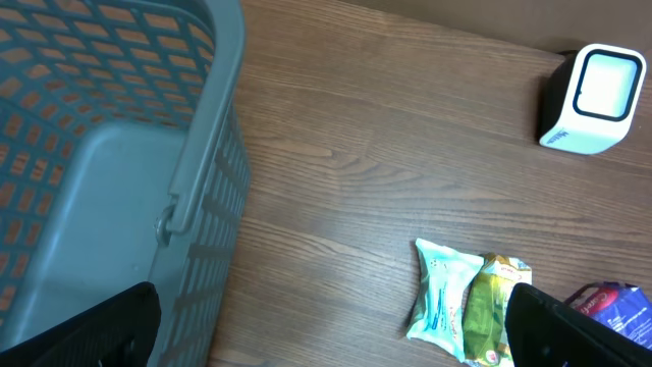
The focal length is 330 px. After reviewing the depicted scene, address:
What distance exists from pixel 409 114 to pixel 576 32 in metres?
0.275

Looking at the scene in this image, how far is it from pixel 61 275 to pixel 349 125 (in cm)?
43.0

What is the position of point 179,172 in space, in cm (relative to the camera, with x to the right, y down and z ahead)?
(-7.8, -0.6, 17.4)

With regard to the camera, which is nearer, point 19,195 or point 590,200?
point 19,195

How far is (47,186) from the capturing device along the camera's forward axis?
0.409 meters

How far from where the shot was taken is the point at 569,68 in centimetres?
43.6

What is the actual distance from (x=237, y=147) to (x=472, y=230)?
0.329m

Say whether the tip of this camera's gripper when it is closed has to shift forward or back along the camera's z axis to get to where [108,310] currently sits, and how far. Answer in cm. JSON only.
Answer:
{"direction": "back", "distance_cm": 2.0}

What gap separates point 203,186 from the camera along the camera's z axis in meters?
0.178

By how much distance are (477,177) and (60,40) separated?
1.661 ft

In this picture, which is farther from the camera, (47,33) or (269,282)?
(269,282)

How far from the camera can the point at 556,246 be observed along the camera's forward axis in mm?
449

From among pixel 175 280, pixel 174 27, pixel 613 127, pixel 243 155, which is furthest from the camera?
pixel 613 127

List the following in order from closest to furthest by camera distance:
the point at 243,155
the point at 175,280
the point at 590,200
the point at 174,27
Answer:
the point at 175,280 < the point at 174,27 < the point at 243,155 < the point at 590,200

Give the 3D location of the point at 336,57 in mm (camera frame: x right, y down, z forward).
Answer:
(14, -198, 515)

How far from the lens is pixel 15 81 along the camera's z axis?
326 mm

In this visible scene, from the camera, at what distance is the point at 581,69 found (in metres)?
0.425

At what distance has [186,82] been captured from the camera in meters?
0.326

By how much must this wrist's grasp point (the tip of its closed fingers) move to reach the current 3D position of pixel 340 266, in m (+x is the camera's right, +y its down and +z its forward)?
(0.018, 0.074, 0.342)

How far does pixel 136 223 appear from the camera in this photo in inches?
17.21

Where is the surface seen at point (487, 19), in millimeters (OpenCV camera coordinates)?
(246, -254, 505)

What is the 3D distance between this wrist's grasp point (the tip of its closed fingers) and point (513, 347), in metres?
0.050

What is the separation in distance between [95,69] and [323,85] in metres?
0.288

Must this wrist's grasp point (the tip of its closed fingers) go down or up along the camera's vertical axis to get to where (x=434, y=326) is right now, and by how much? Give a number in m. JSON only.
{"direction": "down", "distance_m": 0.136}

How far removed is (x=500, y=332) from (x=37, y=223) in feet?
1.685

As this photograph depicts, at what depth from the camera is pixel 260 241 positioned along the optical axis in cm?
44.3

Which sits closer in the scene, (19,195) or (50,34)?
(50,34)
